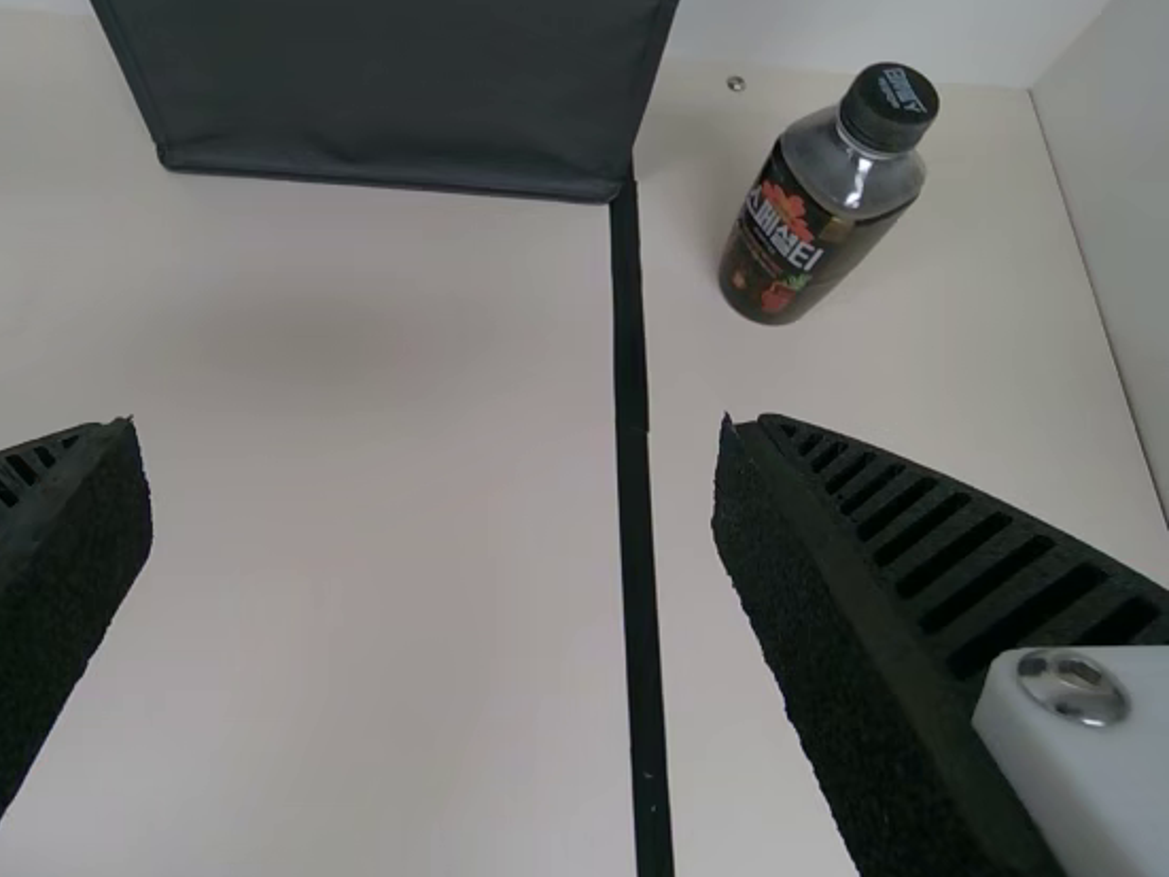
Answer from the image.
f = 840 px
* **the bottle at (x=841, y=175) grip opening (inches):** 3
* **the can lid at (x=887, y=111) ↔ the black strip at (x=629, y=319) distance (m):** 0.18
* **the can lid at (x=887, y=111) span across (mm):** 38
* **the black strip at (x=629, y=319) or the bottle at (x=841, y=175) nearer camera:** bottle
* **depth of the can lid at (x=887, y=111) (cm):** 37
